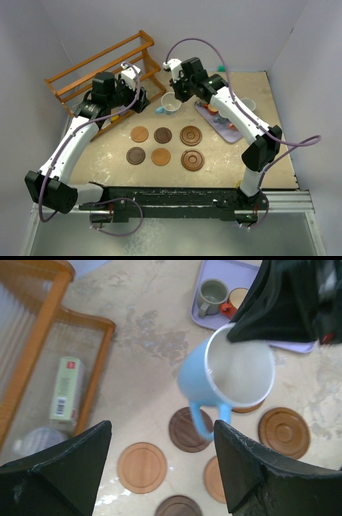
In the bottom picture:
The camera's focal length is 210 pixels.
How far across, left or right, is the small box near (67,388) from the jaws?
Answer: Left: 175 mm.
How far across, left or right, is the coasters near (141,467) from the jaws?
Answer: Left: 50 mm.
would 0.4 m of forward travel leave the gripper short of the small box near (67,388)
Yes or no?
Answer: No.
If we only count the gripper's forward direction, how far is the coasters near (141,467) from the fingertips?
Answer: 72 mm.
